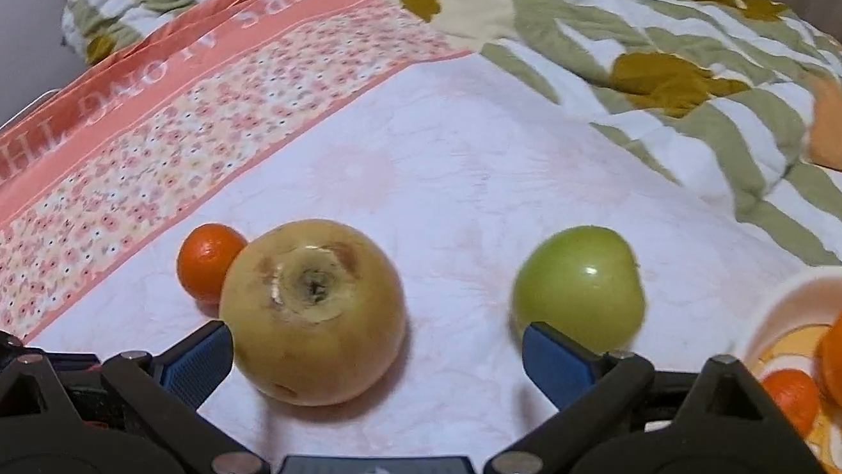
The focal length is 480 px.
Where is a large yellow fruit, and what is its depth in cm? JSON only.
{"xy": [313, 300], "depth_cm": 15.6}
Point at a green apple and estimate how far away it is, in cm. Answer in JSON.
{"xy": [579, 283], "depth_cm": 16.0}
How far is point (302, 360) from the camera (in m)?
0.152
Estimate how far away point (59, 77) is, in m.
1.164
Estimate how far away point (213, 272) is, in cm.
20.0
